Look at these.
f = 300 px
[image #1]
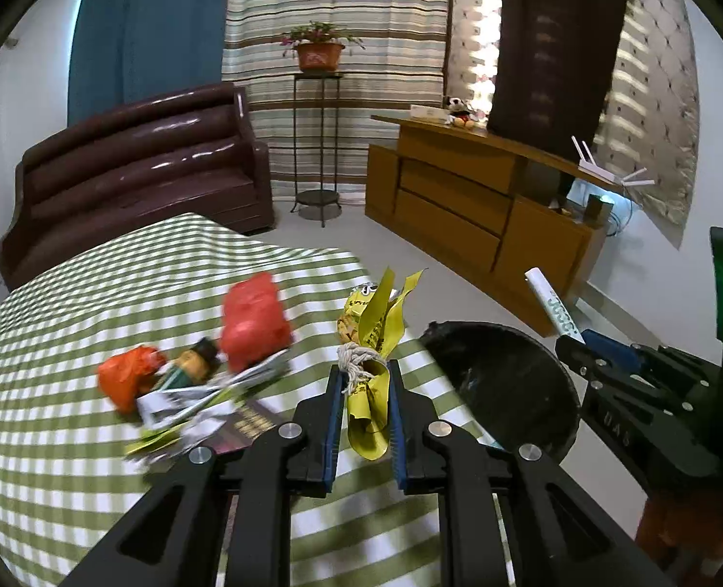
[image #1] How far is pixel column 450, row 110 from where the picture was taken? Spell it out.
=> Four feet
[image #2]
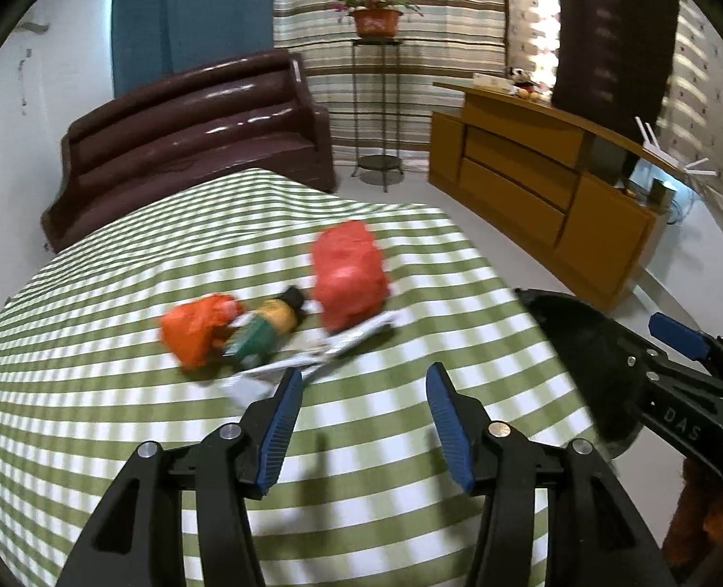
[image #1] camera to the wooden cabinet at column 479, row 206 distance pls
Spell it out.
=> Four feet
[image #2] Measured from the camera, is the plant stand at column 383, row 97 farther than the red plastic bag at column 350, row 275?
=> Yes
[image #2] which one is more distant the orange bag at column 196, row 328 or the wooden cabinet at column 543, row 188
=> The wooden cabinet
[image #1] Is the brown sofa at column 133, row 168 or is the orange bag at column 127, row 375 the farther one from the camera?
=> The brown sofa
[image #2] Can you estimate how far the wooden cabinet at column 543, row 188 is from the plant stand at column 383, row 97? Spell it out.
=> Four feet
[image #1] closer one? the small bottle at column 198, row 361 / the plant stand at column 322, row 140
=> The small bottle
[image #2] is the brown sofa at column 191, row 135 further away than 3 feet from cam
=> Yes
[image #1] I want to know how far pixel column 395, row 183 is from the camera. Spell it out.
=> Five feet
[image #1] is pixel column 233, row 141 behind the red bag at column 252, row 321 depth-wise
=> Yes
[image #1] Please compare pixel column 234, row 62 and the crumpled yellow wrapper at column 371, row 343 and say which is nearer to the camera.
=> The crumpled yellow wrapper at column 371, row 343
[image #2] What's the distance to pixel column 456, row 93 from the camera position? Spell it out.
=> Five feet
